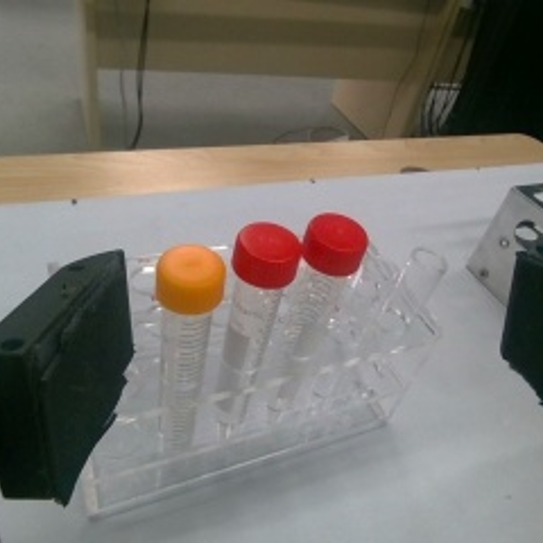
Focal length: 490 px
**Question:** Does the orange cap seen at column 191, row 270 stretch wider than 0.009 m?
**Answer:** Yes

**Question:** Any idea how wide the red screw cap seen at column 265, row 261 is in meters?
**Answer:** 0.019 m

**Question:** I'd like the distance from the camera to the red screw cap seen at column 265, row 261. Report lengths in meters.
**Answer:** 0.147 m

